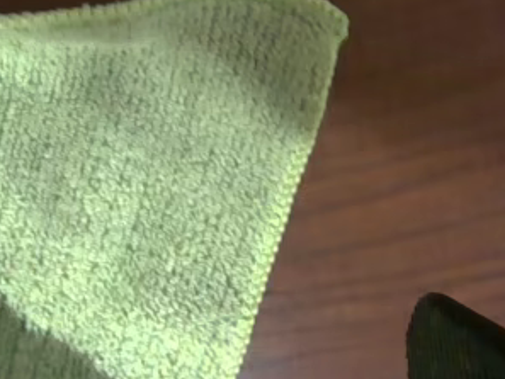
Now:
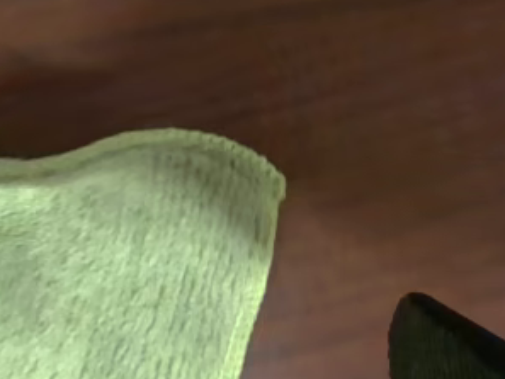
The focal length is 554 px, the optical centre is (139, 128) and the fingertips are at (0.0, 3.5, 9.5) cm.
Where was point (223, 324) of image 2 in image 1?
[270, 182]
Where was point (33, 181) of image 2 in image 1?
[90, 39]
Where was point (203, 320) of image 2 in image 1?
[250, 177]
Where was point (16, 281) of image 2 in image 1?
[69, 144]
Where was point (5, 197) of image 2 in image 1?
[62, 62]
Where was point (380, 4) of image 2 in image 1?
out of view
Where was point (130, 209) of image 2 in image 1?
[184, 69]
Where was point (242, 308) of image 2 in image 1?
[289, 166]
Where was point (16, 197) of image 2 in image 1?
[72, 61]
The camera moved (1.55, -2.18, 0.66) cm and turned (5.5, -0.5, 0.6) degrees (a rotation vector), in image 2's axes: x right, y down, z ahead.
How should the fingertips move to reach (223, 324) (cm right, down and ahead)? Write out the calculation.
Same point in image 1: (270, 182)
Lens distortion: small
Without the rotation = (270, 182) rotated by (-5.5, 0.5, -0.6) degrees = (278, 235)
Shift in y = 235 - 324 = -89 px
Pixels from centre = 235 - 128 = 107 px
Depth = (focal length * move down - pixels from centre * move ahead) / shift = (554 * (-2.18) - 107 * 0.66) / (-89) = (-1207.72 - 70.62) / (-89) = -1278.34 / (-89) = 14.4 cm
Right of the camera = (x - centre x) * depth / focal length = (223 - 139) * 14.4 / 554 = 2.2 cm
Down from the camera = (y - centre y) * depth / focal length = (324 - 128) * 14.4 / 554 = 5.1 cm
From the fingertips = (right, down, depth) - fingertips = (2.2, 5.1, 14.4) - (0.0, 3.5, 9.5) = (2.2, 1.6, 4.9) cm
Would the fingertips close on that exact spot? no
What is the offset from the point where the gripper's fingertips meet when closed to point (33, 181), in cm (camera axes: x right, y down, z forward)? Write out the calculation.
Same point in image 1: (90, 39)
Lens distortion: small
Without the rotation = (90, 39) rotated by (-5.5, 0.5, -0.6) degrees = (95, 93)
Shift in y = 93 - 181 = -88 px
Pixels from centre = 93 - 128 = -35 px
Depth = (focal length * move down - pixels from centre * move ahead) / shift = (554 * (-2.18) - (-35) * 0.66) / (-88) = (-1207.72 - (-23.1)) / (-88) = -1184.62 / (-88) = 13.5 cm
Right of the camera = (x - centre x) * depth / focal length = (33 - 139) * 13.5 / 554 = -2.6 cm
Down from the camera = (y - centre y) * depth / focal length = (181 - 128) * 13.5 / 554 = 1.3 cm
From the fingertips = (right, down, depth) - fingertips = (-2.6, 1.3, 13.5) - (0.0, 3.5, 9.5) = (-2.6, -2.2, 4.0) cm
Would the fingertips close on that exact spot? no
